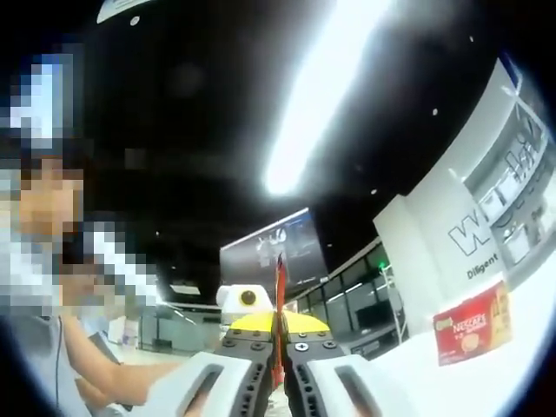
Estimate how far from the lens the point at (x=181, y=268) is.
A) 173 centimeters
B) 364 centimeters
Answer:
B
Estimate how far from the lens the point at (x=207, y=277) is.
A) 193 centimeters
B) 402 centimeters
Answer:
B
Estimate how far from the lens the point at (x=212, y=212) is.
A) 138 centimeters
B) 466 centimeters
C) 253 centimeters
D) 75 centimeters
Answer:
C
